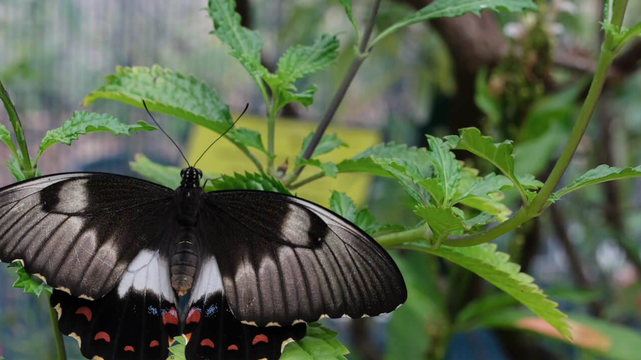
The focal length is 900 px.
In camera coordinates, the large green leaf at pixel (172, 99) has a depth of 0.24 m.
